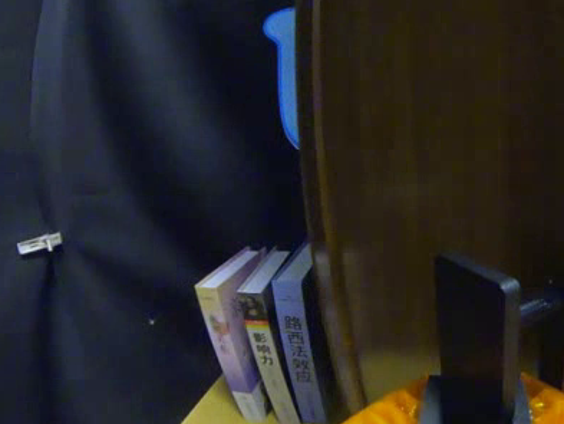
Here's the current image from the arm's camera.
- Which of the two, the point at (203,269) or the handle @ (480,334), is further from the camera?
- The point at (203,269) is farther.
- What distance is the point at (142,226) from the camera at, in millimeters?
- 933 millimeters from the camera.
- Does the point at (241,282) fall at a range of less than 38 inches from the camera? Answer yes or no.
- Yes.
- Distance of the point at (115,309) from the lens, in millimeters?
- Somewhere near 994 millimeters.
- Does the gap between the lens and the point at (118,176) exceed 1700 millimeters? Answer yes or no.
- No.
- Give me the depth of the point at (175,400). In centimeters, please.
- About 106.8 centimeters.
